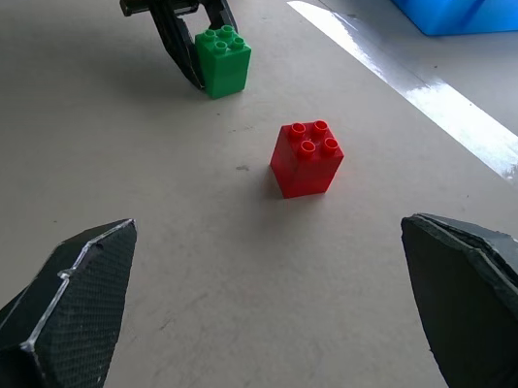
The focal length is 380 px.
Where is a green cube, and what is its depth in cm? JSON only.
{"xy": [225, 51], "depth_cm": 26.8}
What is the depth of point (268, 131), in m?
0.276
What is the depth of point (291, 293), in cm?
20.2
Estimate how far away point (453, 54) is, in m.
0.387
